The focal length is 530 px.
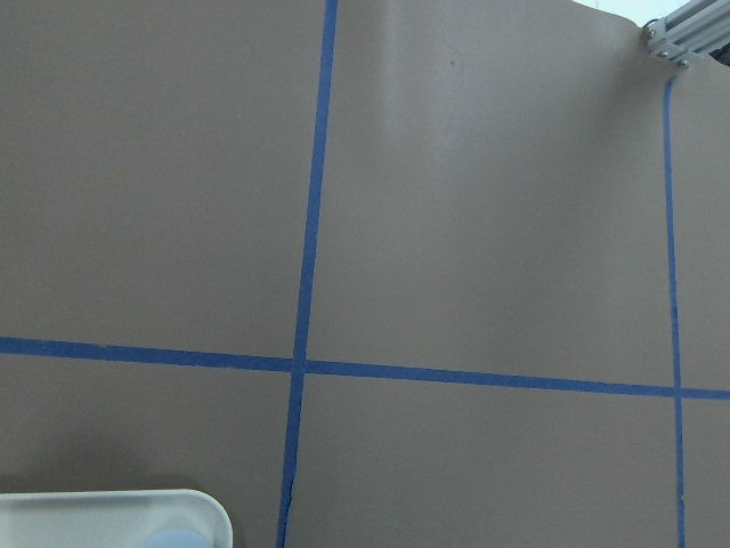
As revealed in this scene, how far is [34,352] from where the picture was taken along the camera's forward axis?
1.086 ft

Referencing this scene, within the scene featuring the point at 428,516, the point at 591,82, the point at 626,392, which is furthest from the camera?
the point at 591,82

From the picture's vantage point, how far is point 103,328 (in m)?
0.348

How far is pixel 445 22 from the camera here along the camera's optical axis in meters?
0.489

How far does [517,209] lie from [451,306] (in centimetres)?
11.8

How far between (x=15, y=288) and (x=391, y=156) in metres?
0.289

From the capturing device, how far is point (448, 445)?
1.417 feet

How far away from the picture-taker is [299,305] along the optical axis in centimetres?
40.0

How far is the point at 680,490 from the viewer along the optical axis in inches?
20.58

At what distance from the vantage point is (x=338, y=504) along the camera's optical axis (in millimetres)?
390

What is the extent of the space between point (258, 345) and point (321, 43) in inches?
9.85

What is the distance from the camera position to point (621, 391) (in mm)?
511

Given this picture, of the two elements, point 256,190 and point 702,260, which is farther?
point 702,260

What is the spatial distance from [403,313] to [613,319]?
229 millimetres

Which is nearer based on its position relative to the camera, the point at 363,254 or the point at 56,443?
the point at 56,443

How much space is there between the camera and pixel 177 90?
0.387 m

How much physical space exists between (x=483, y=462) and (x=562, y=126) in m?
0.332

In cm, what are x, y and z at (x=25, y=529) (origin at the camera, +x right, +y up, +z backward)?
(-20.4, -15.1, -31.5)

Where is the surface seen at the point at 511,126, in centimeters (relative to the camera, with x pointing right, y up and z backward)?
(13.8, 14.3, -50.3)

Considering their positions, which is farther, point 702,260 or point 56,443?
point 702,260

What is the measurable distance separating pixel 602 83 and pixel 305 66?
32.7 cm

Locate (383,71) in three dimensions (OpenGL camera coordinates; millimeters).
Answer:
(16, 177, -456)

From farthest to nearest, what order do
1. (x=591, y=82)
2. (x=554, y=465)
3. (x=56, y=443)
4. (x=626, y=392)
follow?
(x=591, y=82)
(x=626, y=392)
(x=554, y=465)
(x=56, y=443)
